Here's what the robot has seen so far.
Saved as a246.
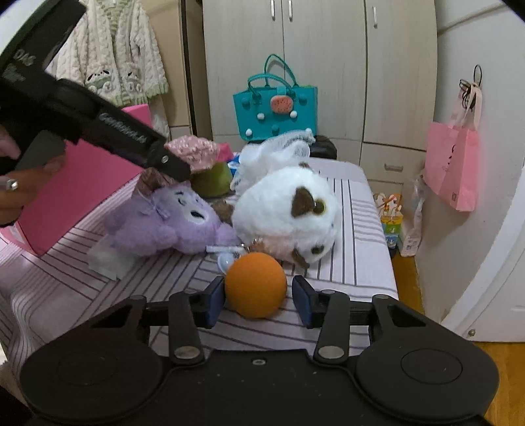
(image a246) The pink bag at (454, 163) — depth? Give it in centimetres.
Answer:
58.7
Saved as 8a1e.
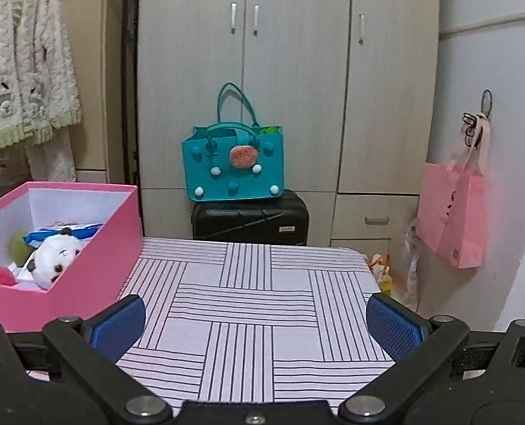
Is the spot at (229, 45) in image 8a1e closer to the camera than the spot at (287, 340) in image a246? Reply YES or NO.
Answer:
NO.
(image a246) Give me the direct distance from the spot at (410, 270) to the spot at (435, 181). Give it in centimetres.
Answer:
50.4
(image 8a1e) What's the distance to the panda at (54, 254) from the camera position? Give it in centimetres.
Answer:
38.1
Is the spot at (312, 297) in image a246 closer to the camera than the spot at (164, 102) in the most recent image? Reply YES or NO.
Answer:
YES.
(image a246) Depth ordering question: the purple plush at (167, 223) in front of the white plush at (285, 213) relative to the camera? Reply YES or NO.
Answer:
NO.
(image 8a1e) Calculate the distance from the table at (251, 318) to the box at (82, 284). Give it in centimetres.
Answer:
20.3
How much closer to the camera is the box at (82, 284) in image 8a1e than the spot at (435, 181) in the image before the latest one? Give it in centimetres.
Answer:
38.2
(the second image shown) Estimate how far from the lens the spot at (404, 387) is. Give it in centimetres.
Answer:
6.1
